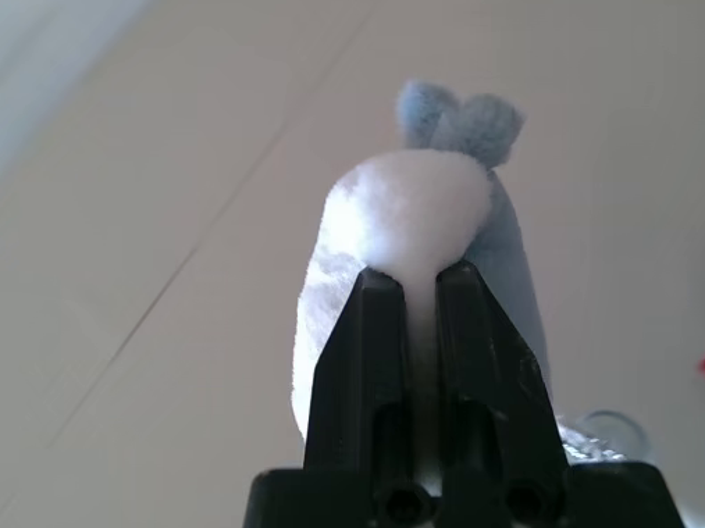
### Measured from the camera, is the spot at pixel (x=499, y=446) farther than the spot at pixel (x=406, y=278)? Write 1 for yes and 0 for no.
0

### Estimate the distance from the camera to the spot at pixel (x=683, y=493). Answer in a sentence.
The image puts the spot at pixel (x=683, y=493) at a depth of 16.4 centimeters.

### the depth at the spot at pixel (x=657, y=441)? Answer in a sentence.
The camera is separated from the spot at pixel (x=657, y=441) by 17.5 centimeters.

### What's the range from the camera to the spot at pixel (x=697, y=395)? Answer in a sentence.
The range from the camera to the spot at pixel (x=697, y=395) is 17.5 centimeters.

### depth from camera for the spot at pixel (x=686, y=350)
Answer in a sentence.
The camera is separated from the spot at pixel (x=686, y=350) by 18.5 centimeters.

